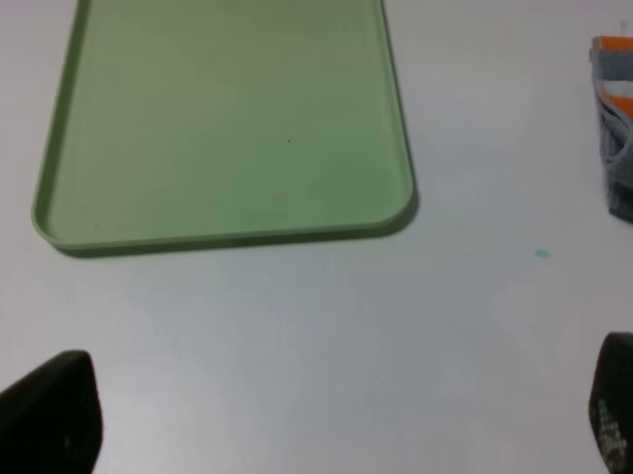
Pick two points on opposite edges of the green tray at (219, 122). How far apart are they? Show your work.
Actual size: about 27.4 cm
Edge pixels: (51, 126), (403, 126)
Apparent size = 403 - 51 = 352 px
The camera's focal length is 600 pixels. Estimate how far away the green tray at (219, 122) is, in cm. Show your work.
Depth = focal length * actual size / apparent size = 600 * 27.4 / 352 = 46.7 cm
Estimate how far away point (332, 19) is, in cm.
53.6
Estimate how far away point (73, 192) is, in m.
0.447
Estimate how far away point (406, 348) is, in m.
0.377
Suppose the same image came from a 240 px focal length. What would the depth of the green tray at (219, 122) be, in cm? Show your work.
Depth = focal length * actual size / apparent size = 240 * 27.4 / 352 = 18.7 cm
